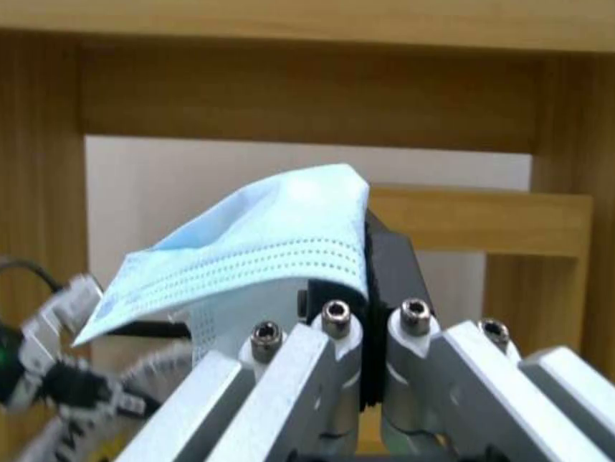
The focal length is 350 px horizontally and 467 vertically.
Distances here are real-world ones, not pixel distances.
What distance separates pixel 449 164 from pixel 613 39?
26.25 inches

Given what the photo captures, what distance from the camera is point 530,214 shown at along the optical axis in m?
0.665

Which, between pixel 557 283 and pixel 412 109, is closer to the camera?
pixel 557 283

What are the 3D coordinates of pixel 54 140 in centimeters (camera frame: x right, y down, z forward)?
(-66.1, -17.8, 92.9)

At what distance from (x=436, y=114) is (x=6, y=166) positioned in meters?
1.050

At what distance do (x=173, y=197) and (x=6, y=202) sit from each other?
548 mm

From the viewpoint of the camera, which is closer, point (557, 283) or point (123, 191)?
point (557, 283)

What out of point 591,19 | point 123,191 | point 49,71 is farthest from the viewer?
point 123,191

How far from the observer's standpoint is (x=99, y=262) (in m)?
1.369

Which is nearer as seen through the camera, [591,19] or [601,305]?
[591,19]

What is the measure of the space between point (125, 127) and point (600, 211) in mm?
1204

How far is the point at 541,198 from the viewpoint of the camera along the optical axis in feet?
2.173

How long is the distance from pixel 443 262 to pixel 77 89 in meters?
1.250

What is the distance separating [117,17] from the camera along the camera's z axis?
623 mm

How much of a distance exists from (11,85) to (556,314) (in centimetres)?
126.8

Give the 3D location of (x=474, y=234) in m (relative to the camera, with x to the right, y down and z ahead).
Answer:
(0.326, 0.006, 0.667)

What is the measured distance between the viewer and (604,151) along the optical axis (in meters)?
0.728

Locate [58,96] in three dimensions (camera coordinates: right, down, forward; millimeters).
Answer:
(-655, -266, 933)

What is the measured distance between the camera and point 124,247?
1.352 m

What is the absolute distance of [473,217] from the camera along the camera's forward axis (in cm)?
66.5

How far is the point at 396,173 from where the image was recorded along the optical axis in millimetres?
1263

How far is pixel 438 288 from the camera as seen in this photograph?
1301 mm

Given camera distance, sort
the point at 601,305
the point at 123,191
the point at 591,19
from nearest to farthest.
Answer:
1. the point at 591,19
2. the point at 601,305
3. the point at 123,191
